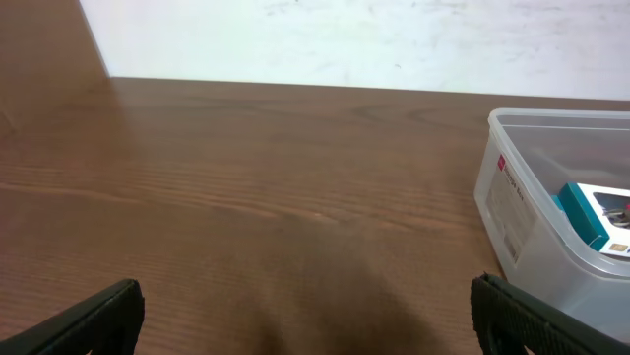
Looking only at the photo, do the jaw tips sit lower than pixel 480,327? no
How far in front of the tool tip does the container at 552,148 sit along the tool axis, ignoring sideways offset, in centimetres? 23.7cm
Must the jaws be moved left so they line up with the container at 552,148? no
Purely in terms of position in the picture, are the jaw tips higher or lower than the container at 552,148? lower
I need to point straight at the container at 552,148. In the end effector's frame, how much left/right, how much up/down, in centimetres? 24.3cm to the right and 4.4cm down
